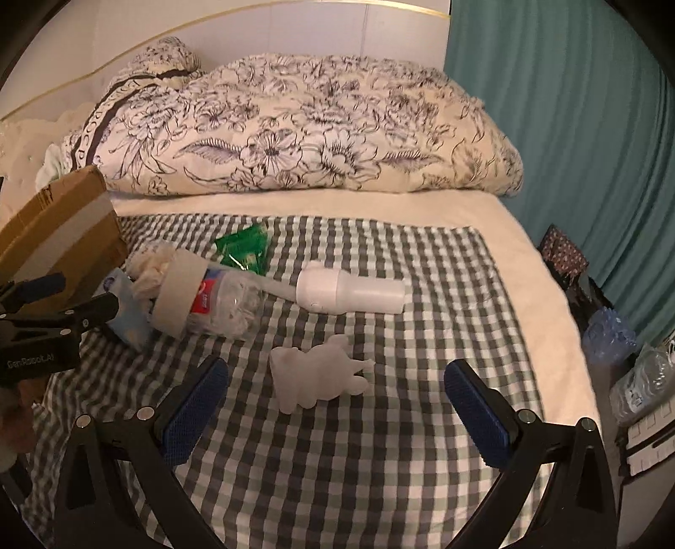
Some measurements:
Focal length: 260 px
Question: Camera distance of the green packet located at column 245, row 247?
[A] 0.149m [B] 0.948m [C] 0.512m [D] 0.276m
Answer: [D] 0.276m

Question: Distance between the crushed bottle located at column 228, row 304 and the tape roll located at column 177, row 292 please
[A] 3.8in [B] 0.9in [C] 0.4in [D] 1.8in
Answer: [D] 1.8in

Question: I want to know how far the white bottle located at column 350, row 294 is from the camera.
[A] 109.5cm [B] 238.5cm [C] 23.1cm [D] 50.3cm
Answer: [C] 23.1cm

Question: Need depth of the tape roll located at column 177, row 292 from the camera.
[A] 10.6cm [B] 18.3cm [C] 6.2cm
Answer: [B] 18.3cm

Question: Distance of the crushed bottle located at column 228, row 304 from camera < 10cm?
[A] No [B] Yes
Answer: [A] No

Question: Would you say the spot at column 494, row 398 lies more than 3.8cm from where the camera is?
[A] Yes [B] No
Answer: [A] Yes

